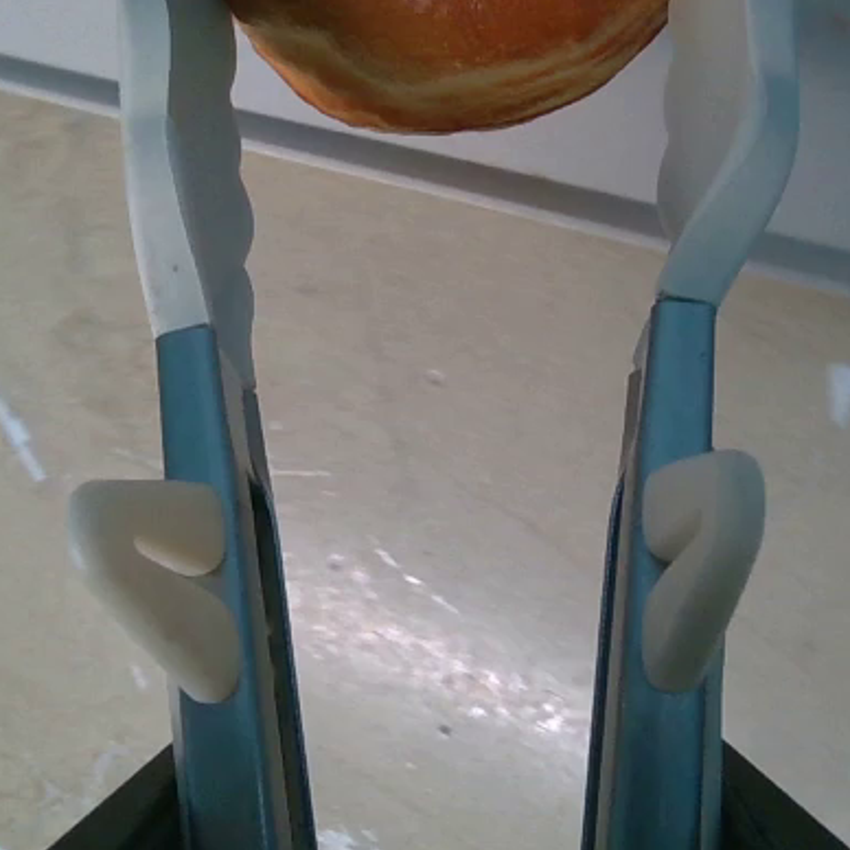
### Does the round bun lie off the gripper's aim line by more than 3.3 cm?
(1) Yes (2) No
(1)

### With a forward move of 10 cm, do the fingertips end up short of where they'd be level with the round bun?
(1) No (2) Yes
(1)

